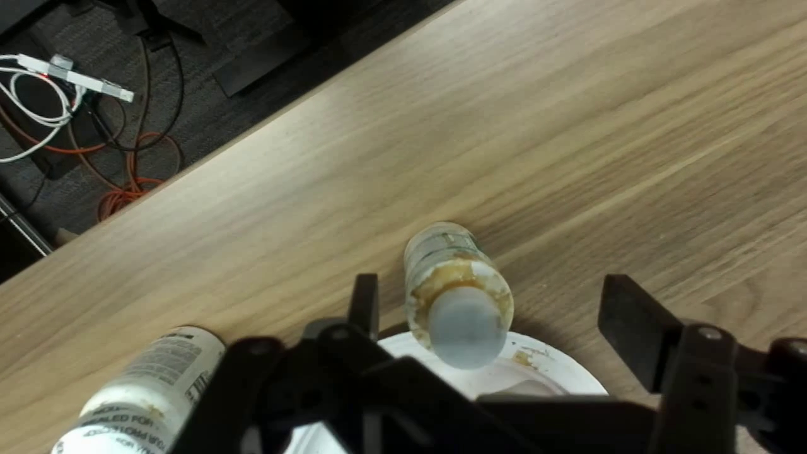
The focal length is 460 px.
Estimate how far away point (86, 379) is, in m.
0.264
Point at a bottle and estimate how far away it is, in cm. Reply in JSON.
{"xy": [458, 308], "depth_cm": 15.6}
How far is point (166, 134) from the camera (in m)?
1.272
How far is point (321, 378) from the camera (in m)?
0.112
